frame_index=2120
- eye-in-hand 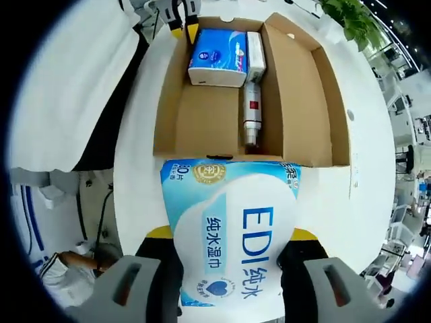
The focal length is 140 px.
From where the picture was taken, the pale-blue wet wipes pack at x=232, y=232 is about seven centimetres away.
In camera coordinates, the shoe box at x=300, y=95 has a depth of eighteen centimetres.
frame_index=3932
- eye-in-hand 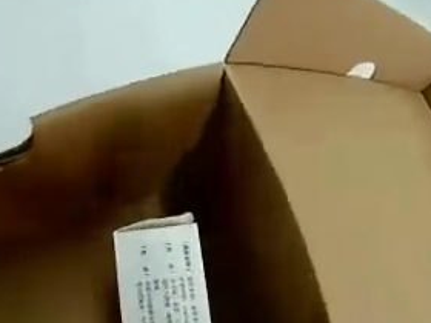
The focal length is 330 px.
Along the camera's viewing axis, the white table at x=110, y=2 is twenty-four centimetres out.
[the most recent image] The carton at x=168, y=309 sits nine centimetres from the camera.
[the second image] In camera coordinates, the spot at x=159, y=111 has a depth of ten centimetres.
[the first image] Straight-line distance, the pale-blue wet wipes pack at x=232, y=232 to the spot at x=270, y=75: twenty-two centimetres.
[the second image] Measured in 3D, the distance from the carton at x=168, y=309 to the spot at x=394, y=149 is ten centimetres.
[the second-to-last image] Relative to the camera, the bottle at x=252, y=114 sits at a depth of twenty-two centimetres.
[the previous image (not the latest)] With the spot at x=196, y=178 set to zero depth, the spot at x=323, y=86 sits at fifteen centimetres.
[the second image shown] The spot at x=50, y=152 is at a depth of nine centimetres.
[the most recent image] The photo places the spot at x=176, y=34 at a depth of twenty-three centimetres.
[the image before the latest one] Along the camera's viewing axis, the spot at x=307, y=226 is twenty-six centimetres out.
